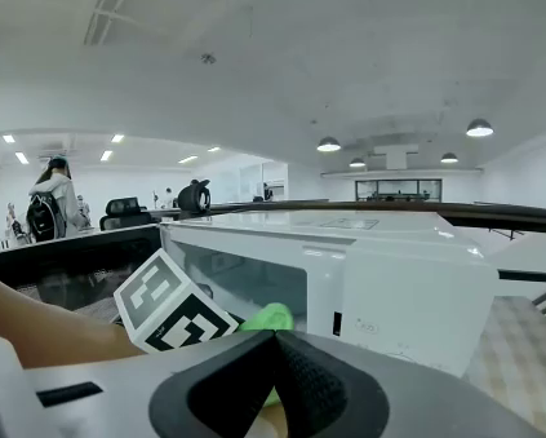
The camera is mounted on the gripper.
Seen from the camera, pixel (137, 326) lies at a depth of 0.1 m.
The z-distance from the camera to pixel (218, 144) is 3.6 m.
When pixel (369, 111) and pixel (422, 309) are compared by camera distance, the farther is pixel (369, 111).
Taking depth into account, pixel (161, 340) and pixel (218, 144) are 4.0 m apart.
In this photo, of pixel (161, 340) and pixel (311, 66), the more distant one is pixel (311, 66).
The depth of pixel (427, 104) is 3.3 m.
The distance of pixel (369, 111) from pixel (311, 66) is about 2.0 m.
